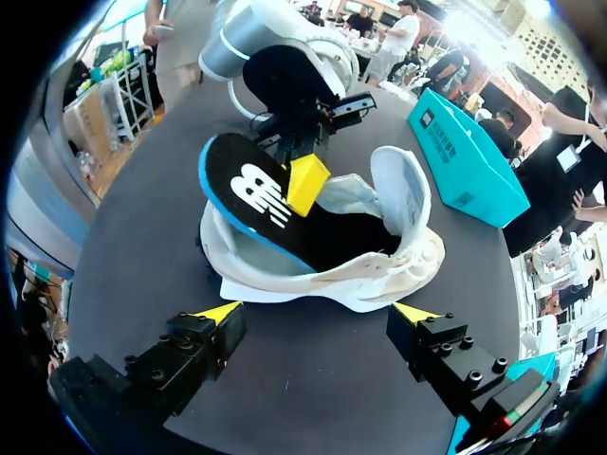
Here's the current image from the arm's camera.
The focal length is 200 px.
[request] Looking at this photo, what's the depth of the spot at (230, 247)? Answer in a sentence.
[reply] The depth at the spot at (230, 247) is 12.4 cm.
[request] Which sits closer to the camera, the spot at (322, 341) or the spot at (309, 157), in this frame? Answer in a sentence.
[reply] Of the spot at (309, 157) and the spot at (322, 341), the one nearer the lens is the spot at (309, 157).
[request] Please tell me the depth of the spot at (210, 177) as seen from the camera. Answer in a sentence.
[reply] The spot at (210, 177) sits 8.3 cm from the camera.
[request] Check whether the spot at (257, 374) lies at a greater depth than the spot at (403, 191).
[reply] Yes
